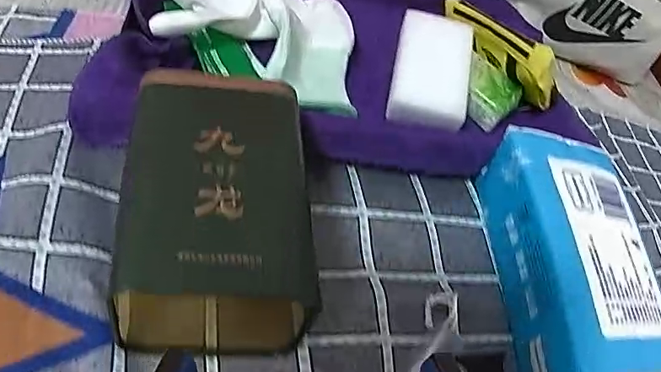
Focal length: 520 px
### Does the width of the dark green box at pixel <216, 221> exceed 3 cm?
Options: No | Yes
Yes

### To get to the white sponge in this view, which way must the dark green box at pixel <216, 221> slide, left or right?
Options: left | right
right

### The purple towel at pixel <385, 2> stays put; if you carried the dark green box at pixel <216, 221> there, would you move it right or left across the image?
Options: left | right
right

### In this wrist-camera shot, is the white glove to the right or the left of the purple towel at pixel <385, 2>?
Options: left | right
left

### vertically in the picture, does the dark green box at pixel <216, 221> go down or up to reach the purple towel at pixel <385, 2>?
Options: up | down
up

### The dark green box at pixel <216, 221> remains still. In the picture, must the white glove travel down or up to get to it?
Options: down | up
down

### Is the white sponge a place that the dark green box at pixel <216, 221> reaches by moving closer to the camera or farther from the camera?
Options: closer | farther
farther

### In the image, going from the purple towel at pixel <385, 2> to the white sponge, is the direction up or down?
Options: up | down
down

